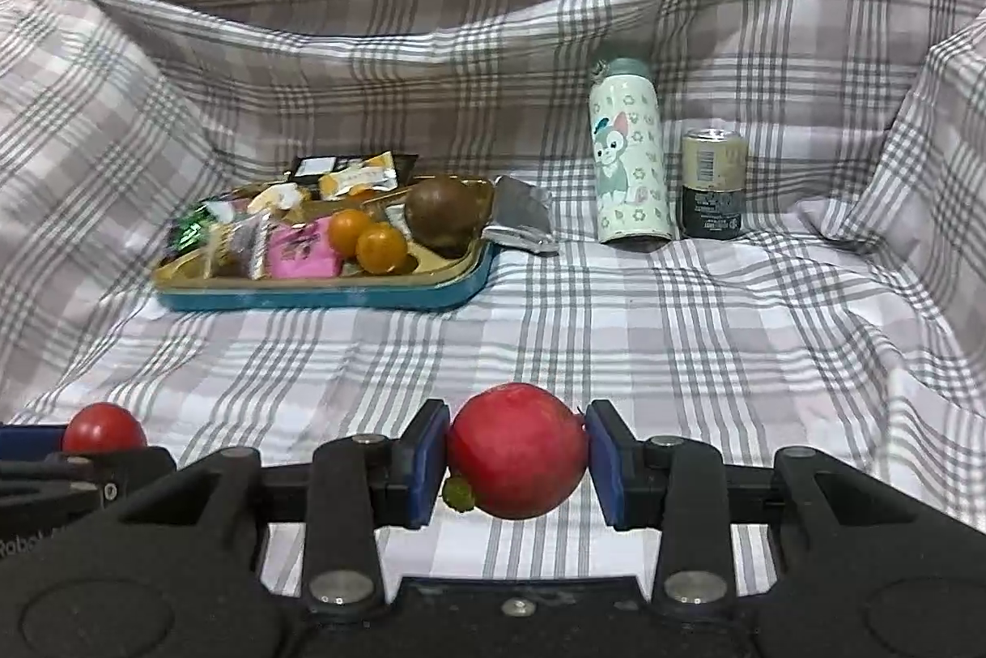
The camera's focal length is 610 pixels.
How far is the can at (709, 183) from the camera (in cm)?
54.2
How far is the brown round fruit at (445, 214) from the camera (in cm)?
50.1
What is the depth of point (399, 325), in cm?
42.7
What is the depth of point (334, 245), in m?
0.456
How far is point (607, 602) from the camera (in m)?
0.055
